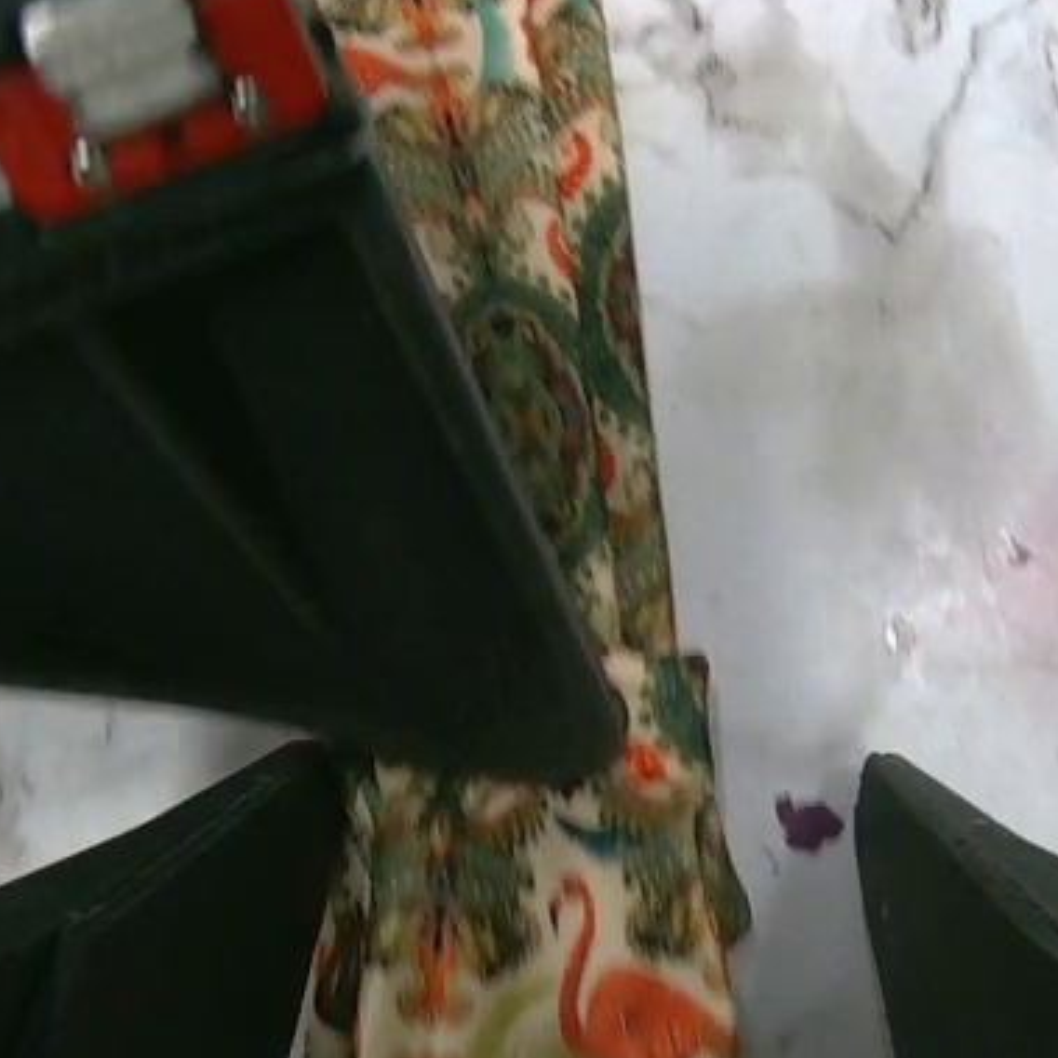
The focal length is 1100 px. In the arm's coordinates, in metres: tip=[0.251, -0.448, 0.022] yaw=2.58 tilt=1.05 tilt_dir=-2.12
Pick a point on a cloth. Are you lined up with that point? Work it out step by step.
Cloth: at (523, 1017)
Going straight down, the gripper lands at: (585, 784)
Offset right in the picture ≈ -0.006 m
Offset up in the picture ≈ -0.028 m
Picture right, in the arm's axes = (cos(yaw), sin(yaw)) = (cos(2.58), sin(2.58)) = (-0.846, 0.533)
Picture up, in the arm's axes = (-sin(yaw), cos(yaw)) = (-0.533, -0.846)
Move = offset right × picture right + offset up × picture up = -0.006 × (-0.846, 0.533) + (-0.028) × (-0.533, -0.846) = (0.020, 0.020) m
New position = tip + move = (0.251, -0.448) + (0.020, 0.020) = (0.271, -0.428) m
Distance to move = √(0.020² + 0.020²) = 0.028 m
Lined up (within 0.02 m)? 0.028 ≥ 0.02, so no
